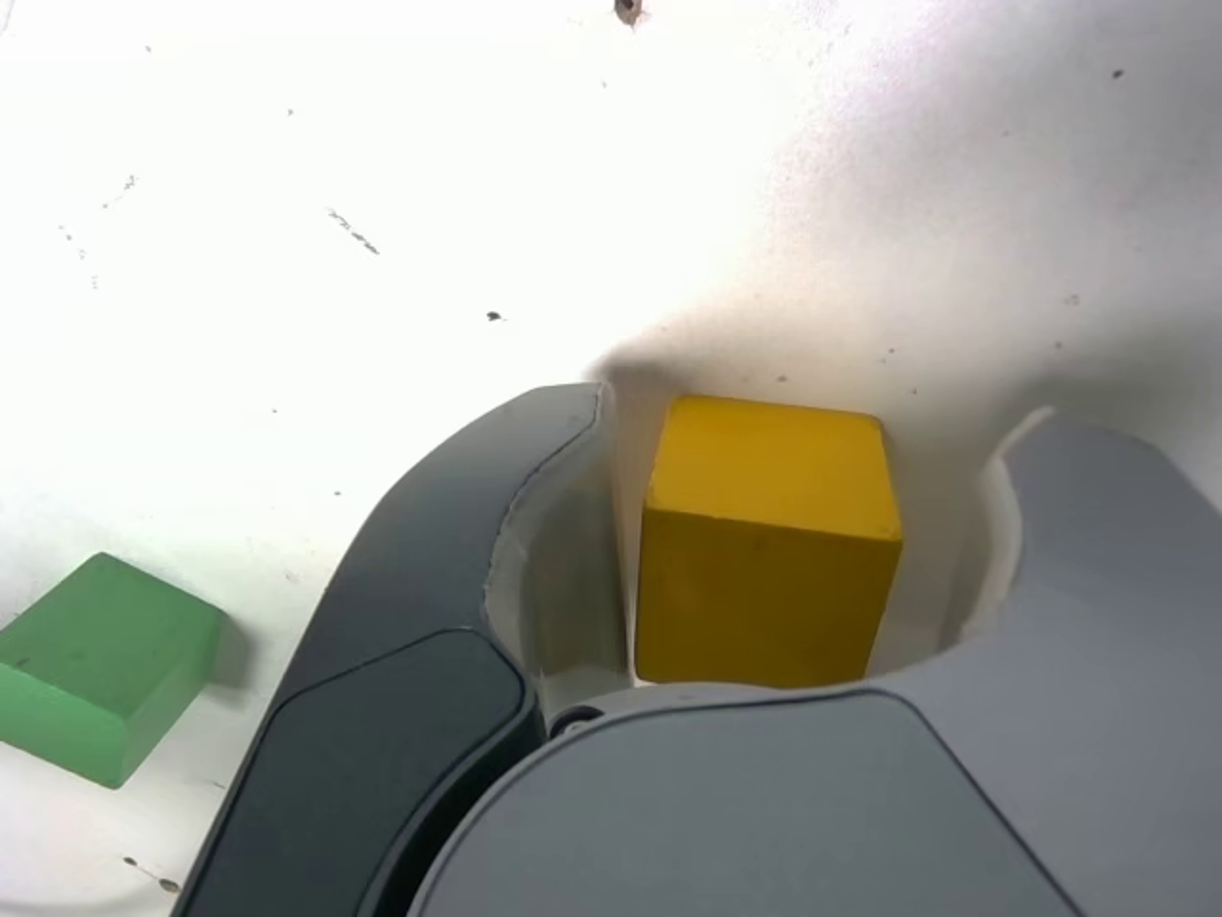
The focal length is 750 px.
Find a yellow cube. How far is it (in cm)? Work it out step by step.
Location: (770, 539)
Opposite edges: (642, 537), (901, 549)
Size in the image = √((901 - 642)² + (549 - 537)²) = 259 px
True size ≈ 3.9 cm
Distance from the camera = focal length × true size / size in the image = 750 × 3.9 / 259 = 11.3 cm
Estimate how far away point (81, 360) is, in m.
0.18
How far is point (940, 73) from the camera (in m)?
0.11
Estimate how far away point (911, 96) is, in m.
0.12
